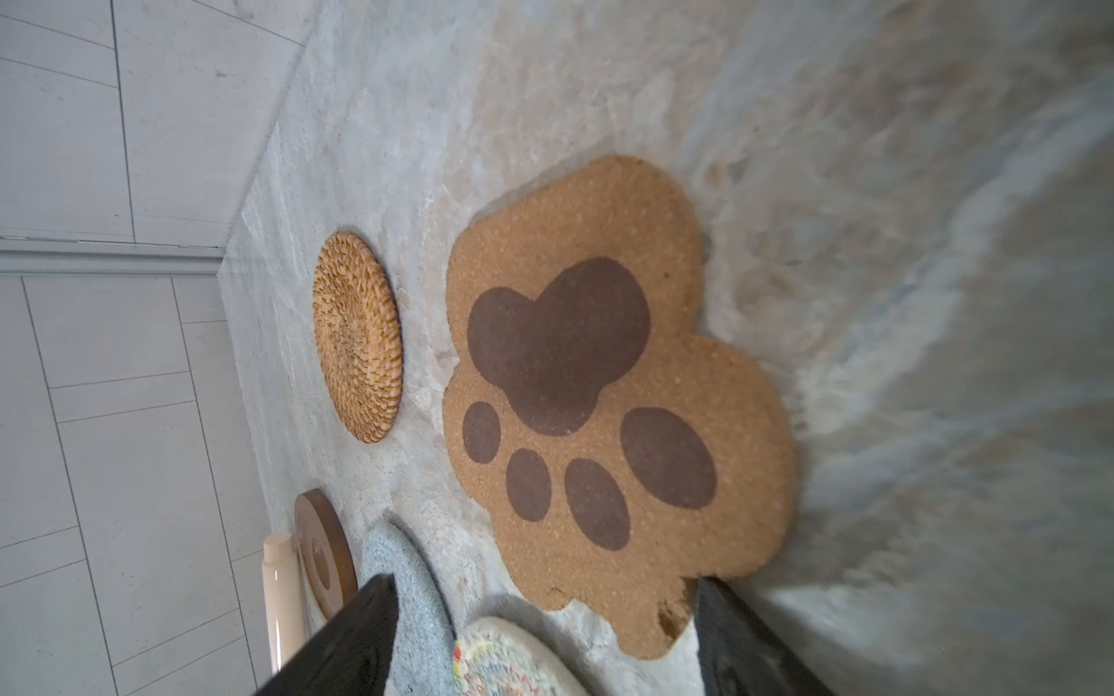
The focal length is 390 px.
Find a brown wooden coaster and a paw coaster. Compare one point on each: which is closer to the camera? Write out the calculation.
Brown wooden coaster: pixel (357, 332), depth ≈ 20.6 cm
Paw coaster: pixel (617, 426), depth ≈ 9.9 cm
Comparison: 9.9 < 20.6
Answer: paw coaster
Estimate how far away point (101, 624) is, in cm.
45.3
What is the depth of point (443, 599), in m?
0.194
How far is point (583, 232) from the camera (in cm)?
9.8
